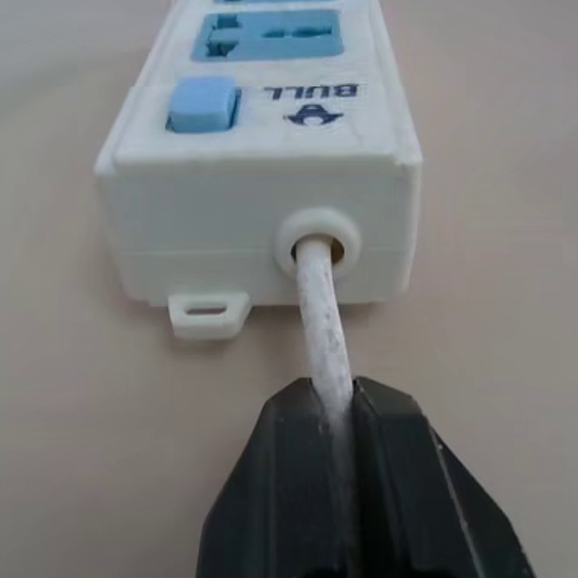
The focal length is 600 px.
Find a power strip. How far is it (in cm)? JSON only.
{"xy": [263, 134], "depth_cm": 11.1}
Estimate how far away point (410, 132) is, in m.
0.111
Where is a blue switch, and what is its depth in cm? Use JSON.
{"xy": [202, 102], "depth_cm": 11.4}
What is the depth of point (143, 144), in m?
0.111
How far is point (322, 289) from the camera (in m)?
0.106
